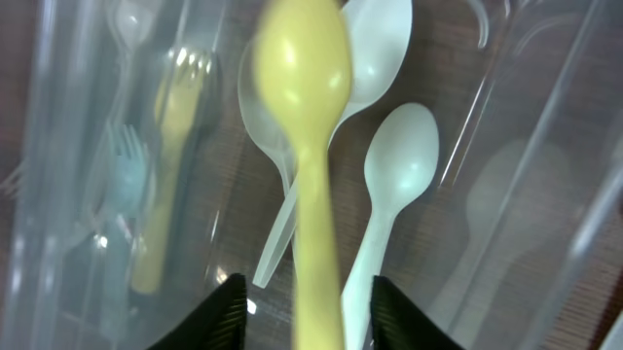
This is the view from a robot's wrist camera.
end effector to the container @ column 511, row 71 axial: 87 millimeters
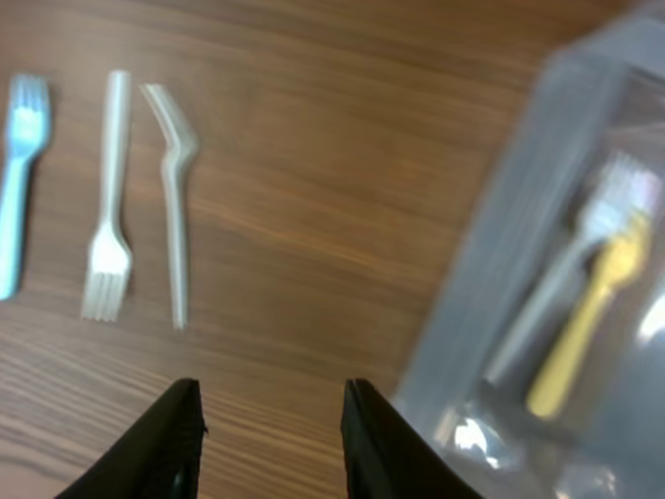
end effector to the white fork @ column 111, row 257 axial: 230 millimeters
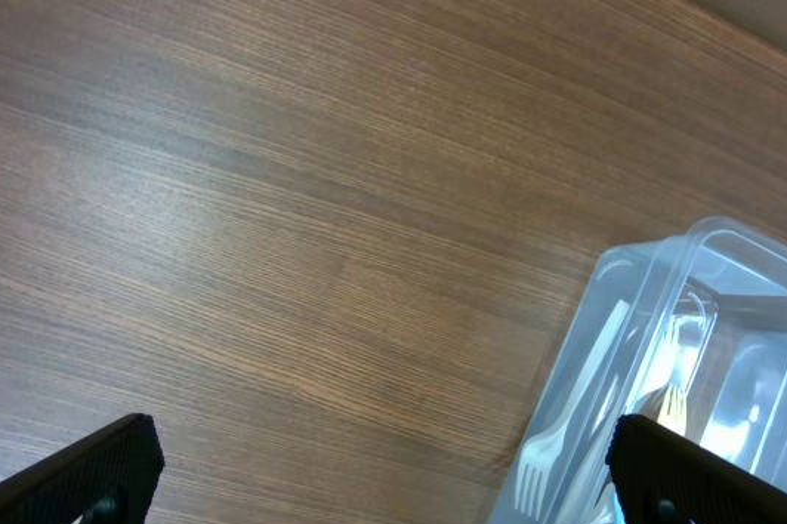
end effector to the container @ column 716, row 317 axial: 244 millimeters
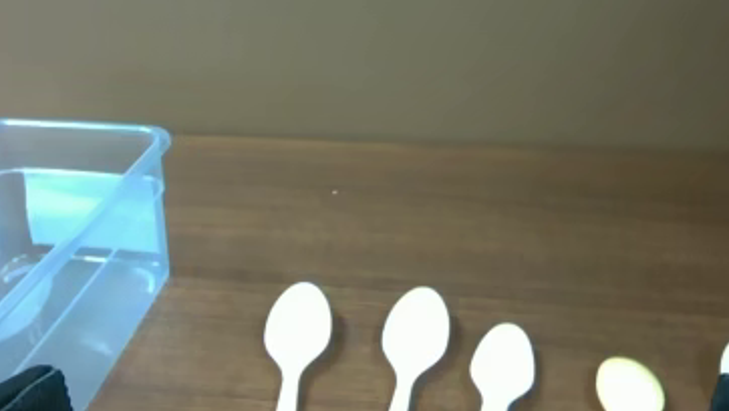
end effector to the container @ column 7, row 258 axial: 300 millimeters
